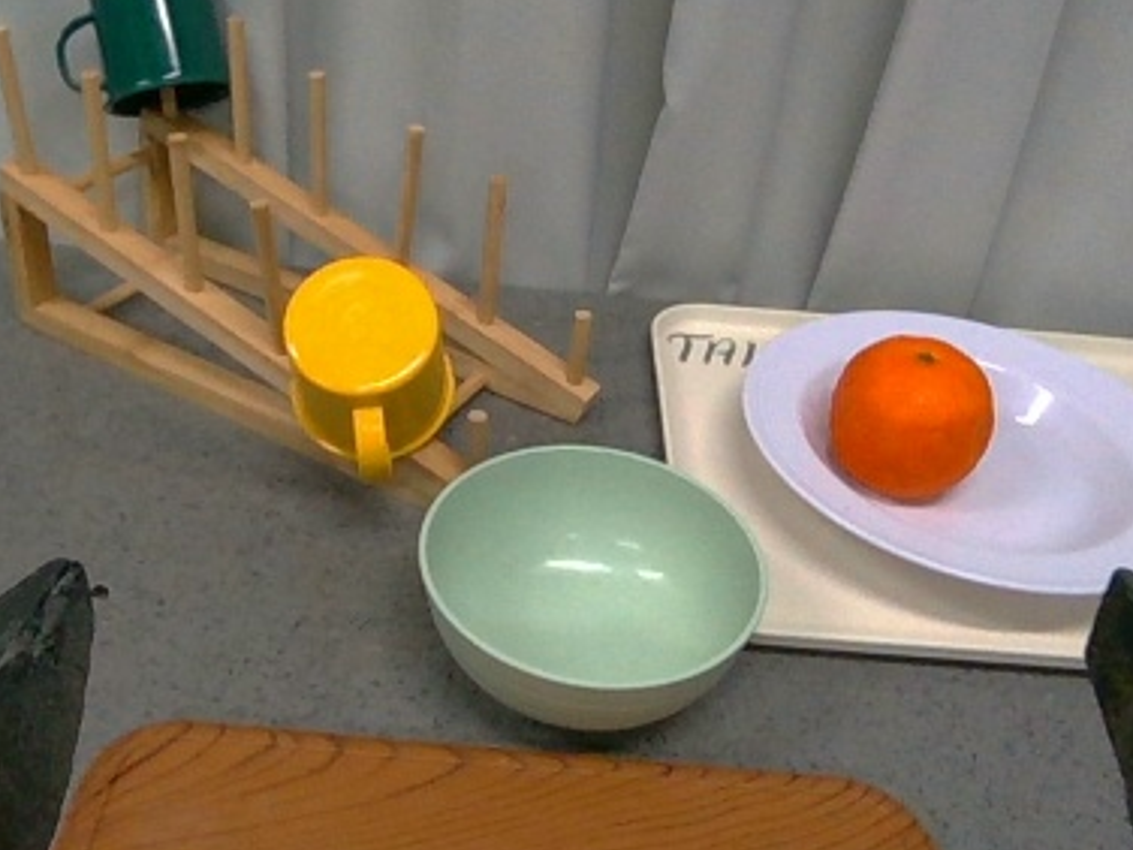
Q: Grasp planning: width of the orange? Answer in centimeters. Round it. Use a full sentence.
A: The orange has a width of 7 centimetres.
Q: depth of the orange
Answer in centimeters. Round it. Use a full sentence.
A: In camera coordinates, the orange has a depth of 56 centimetres.
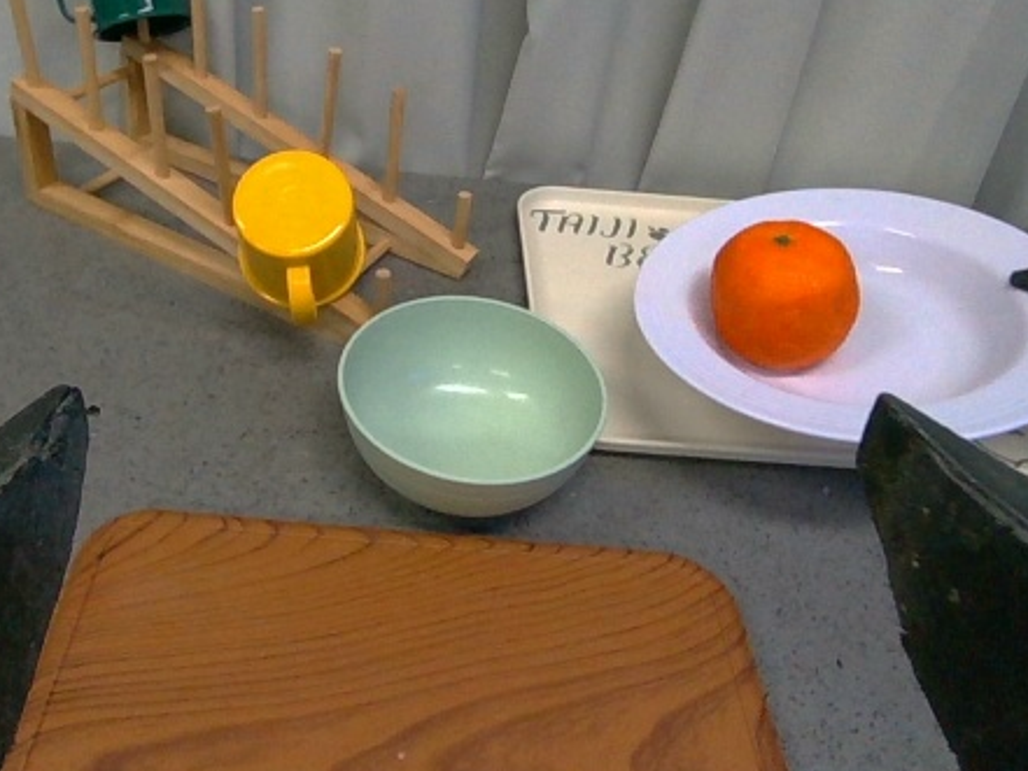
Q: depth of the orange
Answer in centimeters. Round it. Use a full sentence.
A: In camera coordinates, the orange has a depth of 49 centimetres.
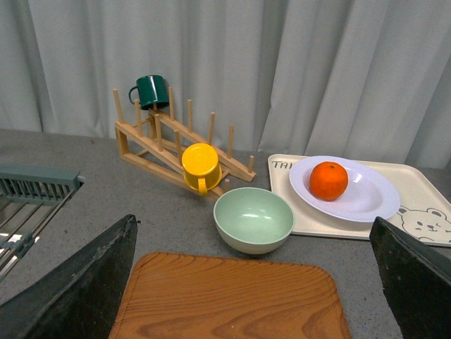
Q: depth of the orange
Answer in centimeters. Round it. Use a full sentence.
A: In camera coordinates, the orange has a depth of 56 centimetres.
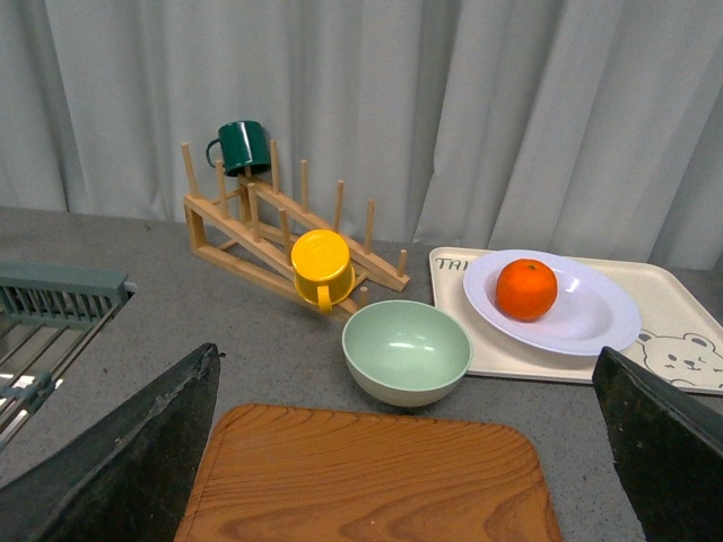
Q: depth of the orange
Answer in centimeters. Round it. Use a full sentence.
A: In camera coordinates, the orange has a depth of 56 centimetres.
